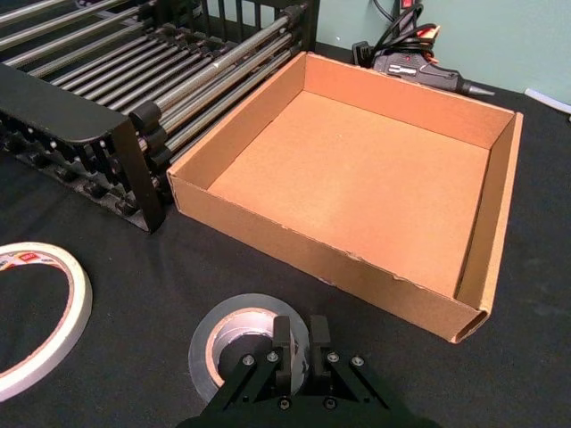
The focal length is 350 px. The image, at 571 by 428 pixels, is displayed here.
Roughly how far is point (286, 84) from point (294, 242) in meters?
0.18

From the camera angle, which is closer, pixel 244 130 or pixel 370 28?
pixel 244 130

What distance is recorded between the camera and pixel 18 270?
0.22 metres

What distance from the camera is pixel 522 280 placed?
0.23 meters

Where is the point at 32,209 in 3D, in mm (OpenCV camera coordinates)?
(-186, -7, 253)

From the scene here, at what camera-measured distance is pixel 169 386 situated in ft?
0.59

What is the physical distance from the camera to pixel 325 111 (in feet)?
1.12

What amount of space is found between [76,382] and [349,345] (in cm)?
14.4

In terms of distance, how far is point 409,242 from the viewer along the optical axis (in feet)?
0.80

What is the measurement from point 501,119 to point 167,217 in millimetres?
279

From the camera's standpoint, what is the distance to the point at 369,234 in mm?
246

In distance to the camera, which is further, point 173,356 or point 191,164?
point 191,164

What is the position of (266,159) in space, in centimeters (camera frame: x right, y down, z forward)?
(-1.8, -5.0, 29.2)

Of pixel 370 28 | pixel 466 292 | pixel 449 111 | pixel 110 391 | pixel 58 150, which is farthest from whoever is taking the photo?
pixel 370 28

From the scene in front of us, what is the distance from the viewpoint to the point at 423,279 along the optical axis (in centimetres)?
22.4

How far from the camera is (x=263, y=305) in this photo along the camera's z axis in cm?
18.7

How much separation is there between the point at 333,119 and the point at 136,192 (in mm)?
199

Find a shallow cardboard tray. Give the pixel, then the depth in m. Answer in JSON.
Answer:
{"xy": [500, 197], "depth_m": 0.224}
